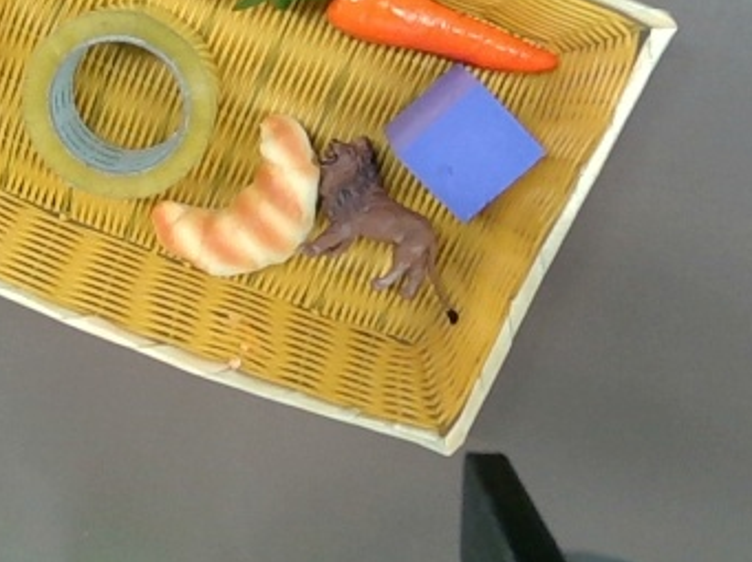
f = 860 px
(1) which is smaller irl, the purple block near [464, 146] or the yellow basket near [298, 333]
Solution: the purple block
(2) Would the gripper, opening to 0.08 metres, be too small for the tape? Reply YES or NO.
Solution: YES
(3) Which side of the tape is the toy carrot on in the image, left or right?
Solution: right
(4) Does the tape appear to the left or to the right of the yellow basket near [298, 333] in the frame?
Solution: left
(5) Which direction on screen, down or up, brings the yellow basket near [298, 333] to the tape?
Solution: up
